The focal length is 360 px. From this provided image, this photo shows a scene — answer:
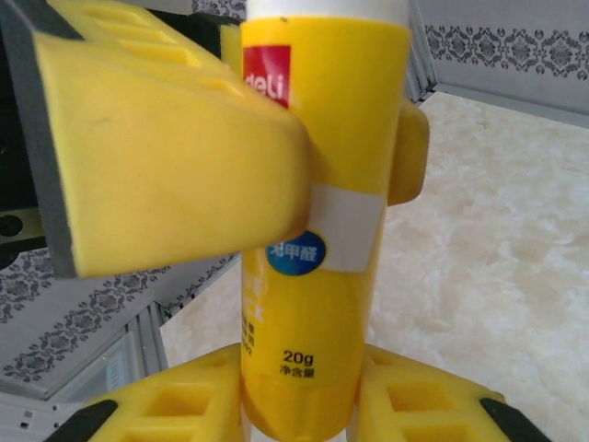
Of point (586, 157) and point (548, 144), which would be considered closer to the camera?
point (586, 157)

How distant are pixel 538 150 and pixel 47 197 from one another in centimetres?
59.9

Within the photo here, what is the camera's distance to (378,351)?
84 mm

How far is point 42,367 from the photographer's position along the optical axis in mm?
696

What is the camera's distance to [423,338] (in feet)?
1.40

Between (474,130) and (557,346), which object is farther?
(474,130)

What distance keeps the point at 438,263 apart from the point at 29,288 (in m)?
0.66

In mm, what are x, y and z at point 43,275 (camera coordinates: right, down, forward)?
(-431, 87, 615)

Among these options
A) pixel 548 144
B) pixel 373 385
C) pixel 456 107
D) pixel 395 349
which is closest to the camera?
pixel 373 385

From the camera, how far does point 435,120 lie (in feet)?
2.15

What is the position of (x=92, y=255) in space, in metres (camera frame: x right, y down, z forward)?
(-0.030, 0.005, 0.053)

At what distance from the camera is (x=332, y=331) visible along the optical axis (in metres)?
0.06

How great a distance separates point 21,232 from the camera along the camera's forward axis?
99mm

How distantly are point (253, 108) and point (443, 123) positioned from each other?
67.3 cm

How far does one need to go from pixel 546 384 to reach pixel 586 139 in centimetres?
33.7

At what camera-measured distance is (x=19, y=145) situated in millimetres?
88

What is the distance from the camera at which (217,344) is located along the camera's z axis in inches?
22.79

